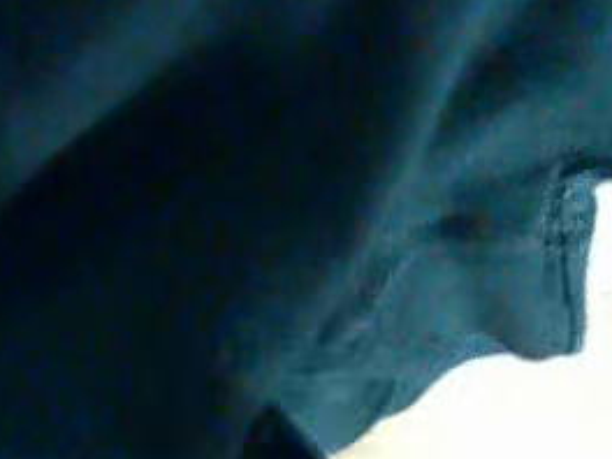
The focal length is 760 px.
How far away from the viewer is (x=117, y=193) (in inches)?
3.18

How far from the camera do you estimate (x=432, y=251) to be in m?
0.119

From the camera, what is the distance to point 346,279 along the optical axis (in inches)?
4.06

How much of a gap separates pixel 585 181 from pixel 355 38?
2.25 inches

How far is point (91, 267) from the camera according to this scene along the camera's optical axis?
0.081m

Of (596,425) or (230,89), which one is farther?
(596,425)

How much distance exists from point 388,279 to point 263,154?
0.119 ft

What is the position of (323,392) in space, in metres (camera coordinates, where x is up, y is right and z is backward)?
(-0.025, 0.002, -0.124)

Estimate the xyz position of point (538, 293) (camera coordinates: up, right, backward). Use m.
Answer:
(-0.010, 0.037, -0.137)

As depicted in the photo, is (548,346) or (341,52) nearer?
(341,52)

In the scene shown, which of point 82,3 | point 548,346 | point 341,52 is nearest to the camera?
point 82,3

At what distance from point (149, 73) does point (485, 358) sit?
9.1 centimetres

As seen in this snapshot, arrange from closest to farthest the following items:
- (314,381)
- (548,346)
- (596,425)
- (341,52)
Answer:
1. (341,52)
2. (314,381)
3. (548,346)
4. (596,425)

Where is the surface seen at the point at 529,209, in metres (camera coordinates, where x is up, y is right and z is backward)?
(0.003, 0.033, -0.124)

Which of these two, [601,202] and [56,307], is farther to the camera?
[601,202]

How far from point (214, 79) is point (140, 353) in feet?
0.104

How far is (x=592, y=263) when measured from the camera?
145 millimetres

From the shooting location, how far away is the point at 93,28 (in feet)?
0.223

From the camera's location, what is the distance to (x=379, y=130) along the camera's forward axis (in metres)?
0.093

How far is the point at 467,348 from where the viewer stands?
0.138 m

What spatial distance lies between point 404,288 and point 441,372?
25 millimetres

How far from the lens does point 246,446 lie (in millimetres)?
81
